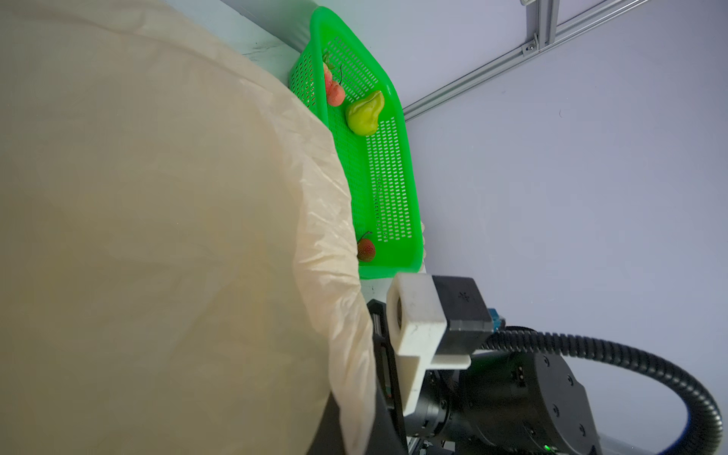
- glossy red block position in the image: can't see any glossy red block
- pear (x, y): (364, 115)
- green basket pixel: (386, 177)
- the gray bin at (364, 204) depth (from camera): can't see any gray bin
